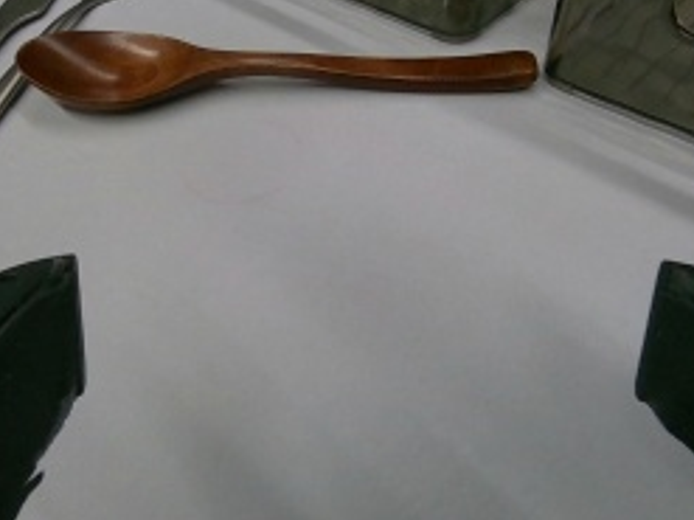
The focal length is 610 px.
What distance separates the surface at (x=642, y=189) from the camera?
The depth of the surface at (x=642, y=189) is 18 cm.
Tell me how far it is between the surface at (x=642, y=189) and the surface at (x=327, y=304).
The real-world distance between the surface at (x=642, y=189) and the surface at (x=327, y=304) is approximately 10 cm.
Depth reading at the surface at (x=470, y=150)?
From where the picture was taken, the surface at (x=470, y=150) is about 19 cm away.
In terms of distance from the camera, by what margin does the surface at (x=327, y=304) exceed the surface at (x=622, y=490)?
From the viewpoint, the surface at (x=327, y=304) is farther than the surface at (x=622, y=490) by approximately 3 cm.
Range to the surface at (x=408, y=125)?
The distance from the camera to the surface at (x=408, y=125) is 20 cm.
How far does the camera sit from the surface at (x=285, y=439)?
The distance from the camera to the surface at (x=285, y=439) is 14 cm.
